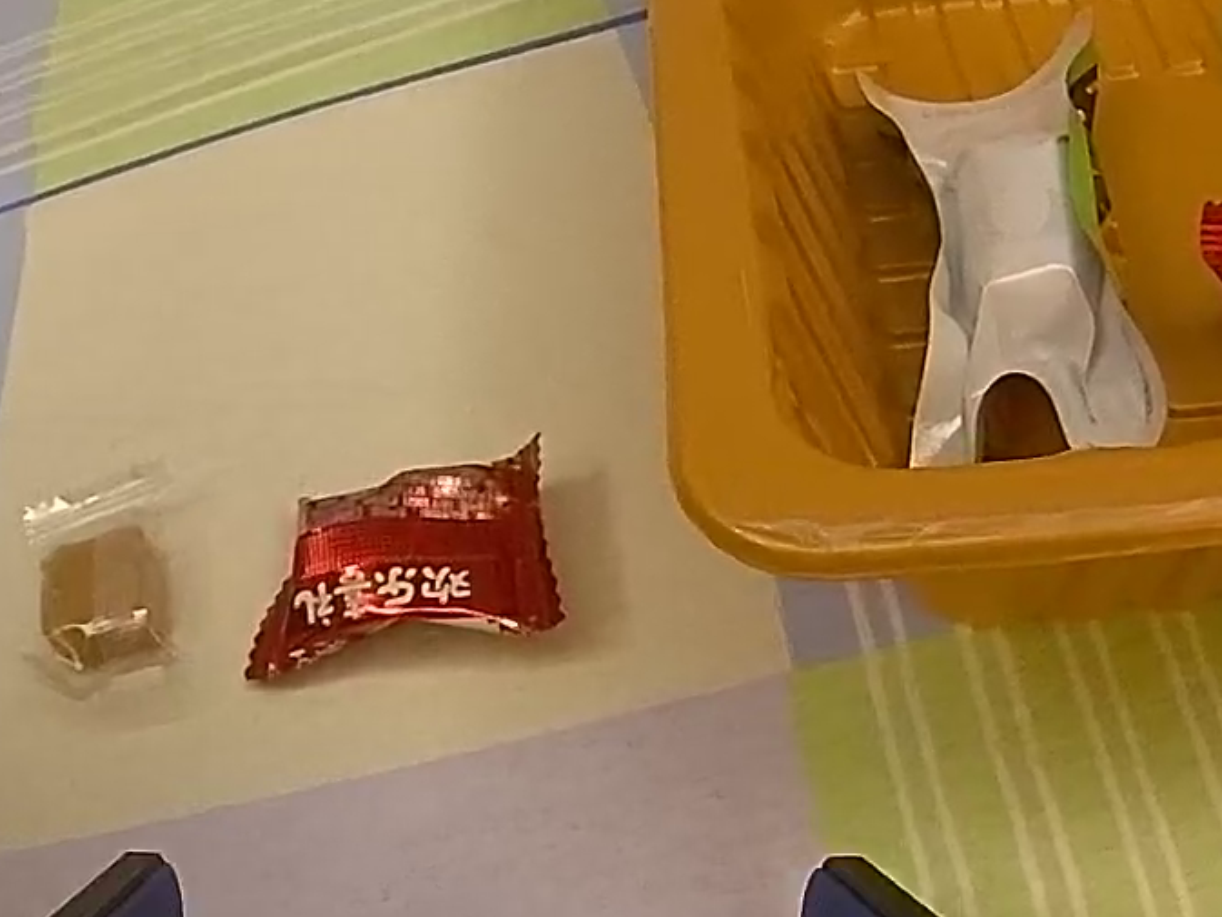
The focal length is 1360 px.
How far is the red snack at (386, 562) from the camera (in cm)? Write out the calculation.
True size ≈ 4.1 cm
Edge pixels: (286, 580), (544, 534)
Size in the image = √((544 - 286)² + (580 - 534)²) = 262 px
Distance = focal length · true size / size in the image = 1360 · 4.1 / 262 = 21.3 cm
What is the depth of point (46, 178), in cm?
31.6
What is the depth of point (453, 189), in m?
0.28
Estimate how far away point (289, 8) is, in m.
0.33
